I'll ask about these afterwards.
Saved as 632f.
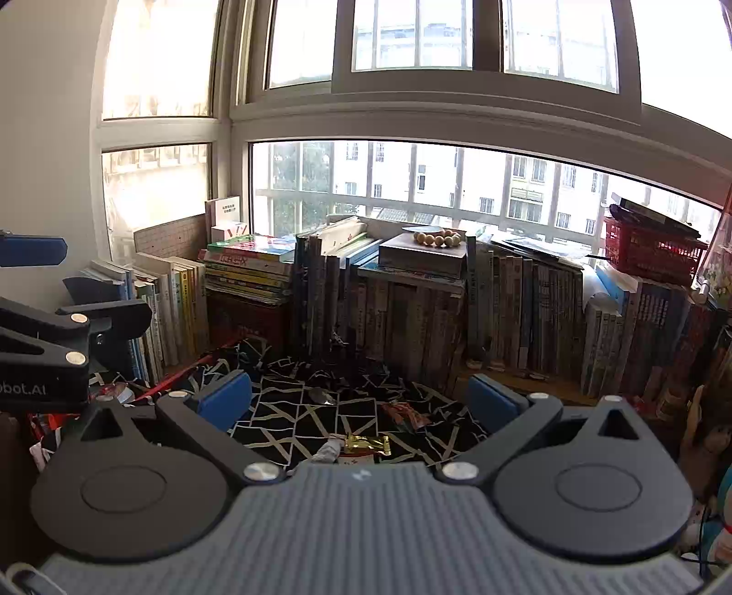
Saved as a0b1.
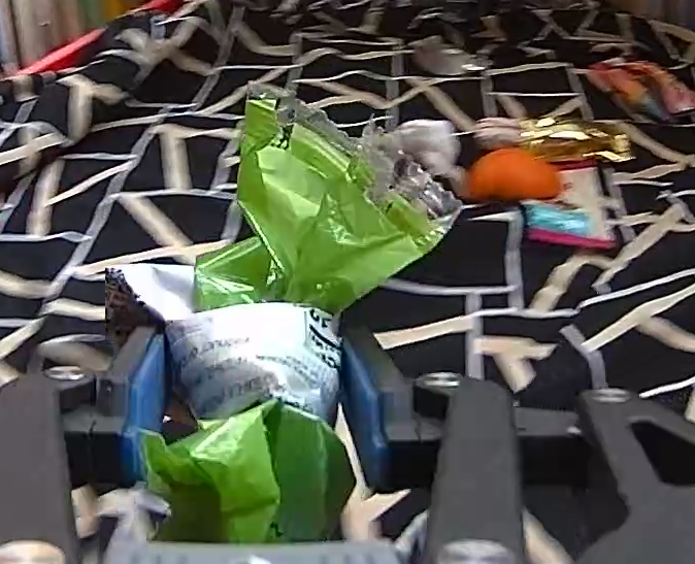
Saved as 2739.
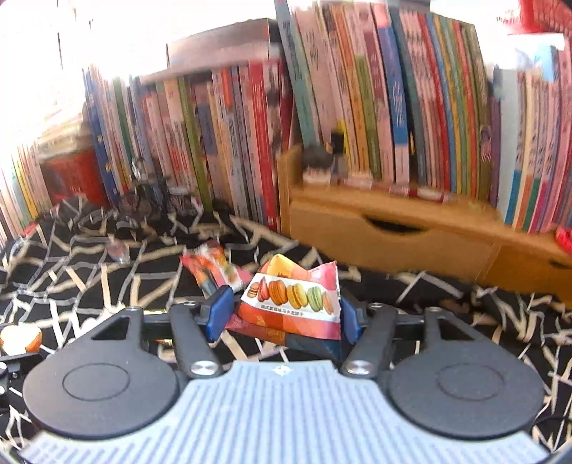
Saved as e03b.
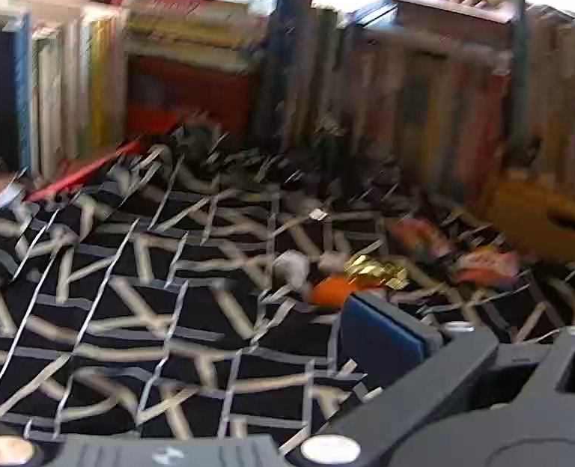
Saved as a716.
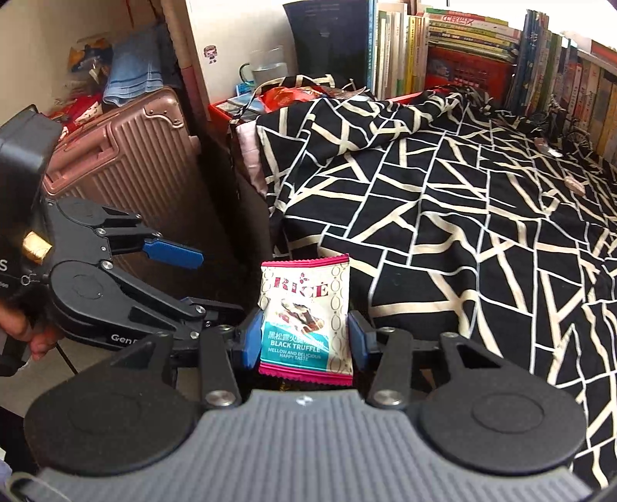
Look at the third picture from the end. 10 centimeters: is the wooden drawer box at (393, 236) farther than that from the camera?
Yes.
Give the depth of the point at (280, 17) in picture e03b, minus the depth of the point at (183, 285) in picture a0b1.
57.1 centimeters.
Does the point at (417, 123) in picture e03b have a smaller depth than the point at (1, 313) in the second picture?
No.
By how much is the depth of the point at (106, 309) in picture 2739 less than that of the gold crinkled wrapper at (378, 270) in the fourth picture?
37.6 centimeters.
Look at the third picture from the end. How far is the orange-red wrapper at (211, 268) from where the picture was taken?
Roughly 27.9 centimeters.
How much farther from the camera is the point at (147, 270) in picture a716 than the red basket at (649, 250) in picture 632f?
24.1 centimeters.
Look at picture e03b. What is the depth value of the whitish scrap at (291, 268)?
Roughly 62.8 centimeters.
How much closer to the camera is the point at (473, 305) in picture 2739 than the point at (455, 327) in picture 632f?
36.9 centimeters.
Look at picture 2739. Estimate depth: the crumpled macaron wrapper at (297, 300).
Roughly 11.9 centimeters.
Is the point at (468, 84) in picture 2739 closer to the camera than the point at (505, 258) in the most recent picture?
Yes.
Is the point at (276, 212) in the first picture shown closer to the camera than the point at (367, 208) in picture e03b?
No.
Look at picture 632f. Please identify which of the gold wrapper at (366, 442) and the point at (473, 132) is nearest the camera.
The gold wrapper at (366, 442).
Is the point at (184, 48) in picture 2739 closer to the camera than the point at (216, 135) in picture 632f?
Yes.
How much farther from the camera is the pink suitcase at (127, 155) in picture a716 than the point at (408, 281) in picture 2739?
23.0 centimeters.
